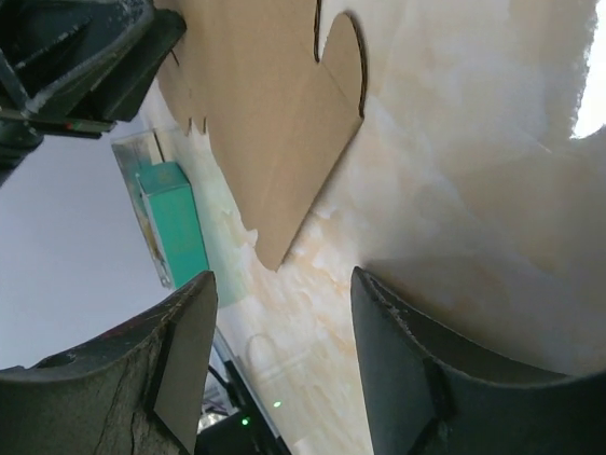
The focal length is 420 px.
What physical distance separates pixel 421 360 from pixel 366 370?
0.165ft

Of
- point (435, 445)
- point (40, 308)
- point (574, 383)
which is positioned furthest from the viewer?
point (40, 308)

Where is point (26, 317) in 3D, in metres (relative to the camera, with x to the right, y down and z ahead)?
(-0.414, 0.135, 0.621)

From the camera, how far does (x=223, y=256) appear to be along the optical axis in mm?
365

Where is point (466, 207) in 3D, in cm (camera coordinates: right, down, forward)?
(3.6, -0.4, 9.4)

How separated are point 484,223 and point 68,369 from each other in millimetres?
84

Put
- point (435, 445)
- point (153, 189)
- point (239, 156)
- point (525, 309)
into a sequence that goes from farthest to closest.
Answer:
point (153, 189) > point (239, 156) > point (525, 309) > point (435, 445)

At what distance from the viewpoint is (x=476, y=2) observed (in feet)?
0.244

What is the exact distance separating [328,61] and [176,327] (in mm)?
83

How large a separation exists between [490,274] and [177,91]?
0.887ft

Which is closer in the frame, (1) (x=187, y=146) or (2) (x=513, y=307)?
(2) (x=513, y=307)

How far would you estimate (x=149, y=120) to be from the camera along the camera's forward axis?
0.482 meters

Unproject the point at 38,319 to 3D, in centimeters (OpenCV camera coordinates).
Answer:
(-40.2, 14.0, 63.0)

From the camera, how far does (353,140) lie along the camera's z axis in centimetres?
12.5

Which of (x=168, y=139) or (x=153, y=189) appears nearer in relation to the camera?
(x=153, y=189)

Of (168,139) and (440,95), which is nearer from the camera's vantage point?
(440,95)

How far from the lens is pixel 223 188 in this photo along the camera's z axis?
0.929ft

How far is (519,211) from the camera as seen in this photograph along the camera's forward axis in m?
0.082

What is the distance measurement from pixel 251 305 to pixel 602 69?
29.4 centimetres

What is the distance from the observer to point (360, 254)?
145mm

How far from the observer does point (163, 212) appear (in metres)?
0.388

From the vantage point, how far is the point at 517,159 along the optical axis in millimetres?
78

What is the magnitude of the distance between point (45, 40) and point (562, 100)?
25.1cm
